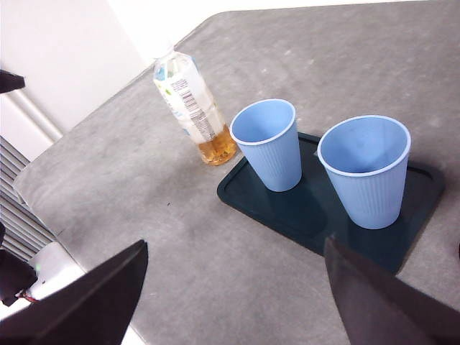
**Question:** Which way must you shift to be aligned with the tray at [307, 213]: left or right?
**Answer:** right

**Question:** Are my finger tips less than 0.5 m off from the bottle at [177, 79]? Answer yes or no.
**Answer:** yes

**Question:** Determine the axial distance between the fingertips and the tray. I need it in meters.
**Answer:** 0.254

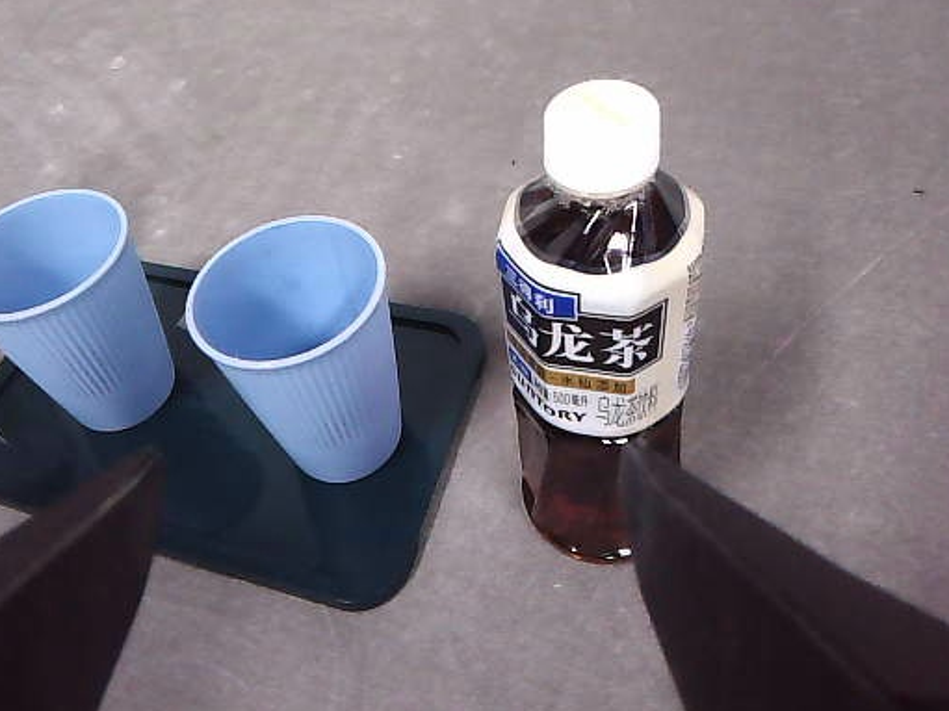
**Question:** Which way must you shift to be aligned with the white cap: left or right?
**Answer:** right

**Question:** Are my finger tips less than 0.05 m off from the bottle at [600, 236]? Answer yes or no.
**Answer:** no

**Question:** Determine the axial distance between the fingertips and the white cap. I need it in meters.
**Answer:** 0.115

